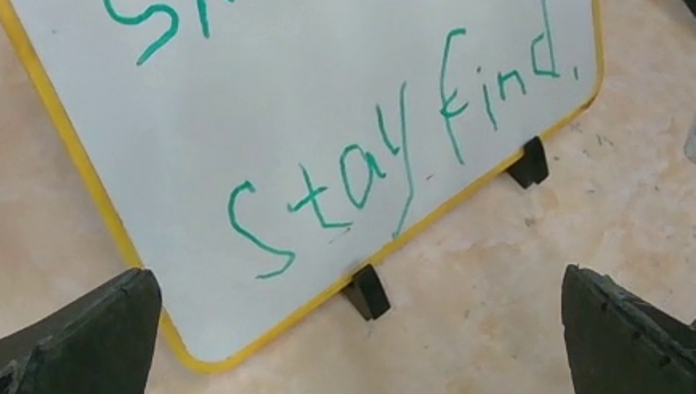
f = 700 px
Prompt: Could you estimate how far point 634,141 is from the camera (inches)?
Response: 20.5

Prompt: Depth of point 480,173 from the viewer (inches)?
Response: 17.1

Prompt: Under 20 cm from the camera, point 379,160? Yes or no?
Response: no

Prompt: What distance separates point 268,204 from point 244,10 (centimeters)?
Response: 9.3

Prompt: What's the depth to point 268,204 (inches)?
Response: 13.5

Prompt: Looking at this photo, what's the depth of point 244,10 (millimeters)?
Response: 308

